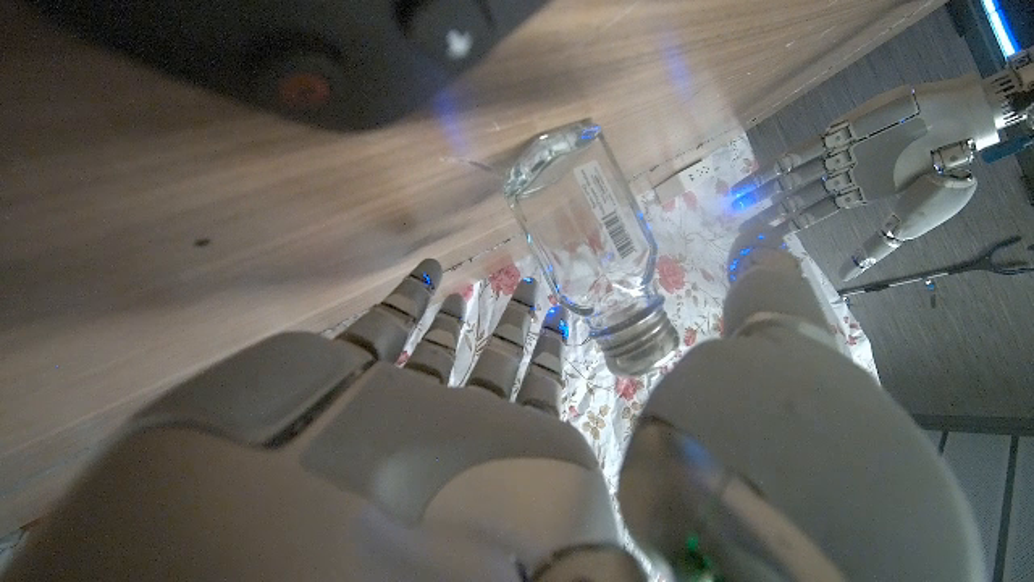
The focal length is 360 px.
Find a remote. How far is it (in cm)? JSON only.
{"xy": [372, 47], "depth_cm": 6.1}
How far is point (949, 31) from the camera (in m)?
1.228
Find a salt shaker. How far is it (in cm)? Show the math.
Position in the image: (585, 227)
Endpoints: (546, 278), (648, 228)
Span in pixels = √((648 - 546)² + (278 - 228)²) = 114 px
Actual span ≈ 4.6 cm
Depth = focal length × actual span / span in pixels = 360 × 4.6 / 114 = 14.5 cm
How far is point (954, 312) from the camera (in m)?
1.437
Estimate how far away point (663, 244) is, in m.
0.806
